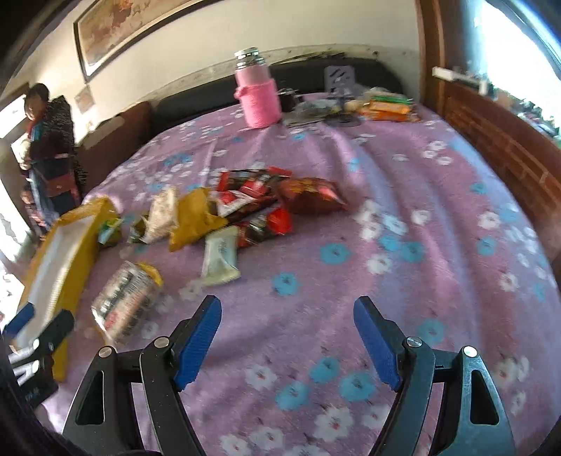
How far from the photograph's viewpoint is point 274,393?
0.364ft

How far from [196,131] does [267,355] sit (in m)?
0.59

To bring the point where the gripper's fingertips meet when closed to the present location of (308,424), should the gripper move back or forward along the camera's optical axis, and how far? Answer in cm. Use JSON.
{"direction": "back", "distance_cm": 3.5}

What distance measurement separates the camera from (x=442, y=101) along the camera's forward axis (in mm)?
829

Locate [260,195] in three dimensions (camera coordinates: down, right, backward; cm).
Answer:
(-4.9, -2.7, -22.7)

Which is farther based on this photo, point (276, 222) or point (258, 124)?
point (258, 124)

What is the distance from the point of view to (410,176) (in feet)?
0.73

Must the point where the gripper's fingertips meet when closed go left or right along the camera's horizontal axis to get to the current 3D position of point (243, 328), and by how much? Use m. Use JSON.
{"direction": "left", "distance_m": 0.032}

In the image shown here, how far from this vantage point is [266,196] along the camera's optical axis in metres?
0.22

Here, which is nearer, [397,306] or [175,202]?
[397,306]

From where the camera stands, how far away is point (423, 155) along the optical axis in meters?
0.24

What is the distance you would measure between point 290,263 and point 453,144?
317 millimetres

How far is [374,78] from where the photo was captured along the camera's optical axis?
101.9 centimetres

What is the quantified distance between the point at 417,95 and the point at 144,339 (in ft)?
6.29

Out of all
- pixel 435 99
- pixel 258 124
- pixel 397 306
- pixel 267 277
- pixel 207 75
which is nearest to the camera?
pixel 397 306

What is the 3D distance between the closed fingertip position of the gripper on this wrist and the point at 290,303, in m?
0.03

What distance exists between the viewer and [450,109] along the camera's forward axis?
2.519 ft

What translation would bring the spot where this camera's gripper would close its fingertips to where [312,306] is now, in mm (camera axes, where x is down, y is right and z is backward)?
(10, 18, -19)

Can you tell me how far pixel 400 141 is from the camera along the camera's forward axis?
0.28 meters

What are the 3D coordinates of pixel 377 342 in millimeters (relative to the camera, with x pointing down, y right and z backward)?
(42, 39, -78)

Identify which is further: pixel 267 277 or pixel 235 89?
pixel 235 89

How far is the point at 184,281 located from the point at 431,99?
1.69 meters

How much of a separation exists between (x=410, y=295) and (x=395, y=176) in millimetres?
155

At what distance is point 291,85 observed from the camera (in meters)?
1.15

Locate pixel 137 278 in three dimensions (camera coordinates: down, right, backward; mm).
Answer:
(35, -141, -168)

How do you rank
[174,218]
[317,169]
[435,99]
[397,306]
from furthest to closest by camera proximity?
1. [435,99]
2. [317,169]
3. [174,218]
4. [397,306]

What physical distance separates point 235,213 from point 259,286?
0.08 meters
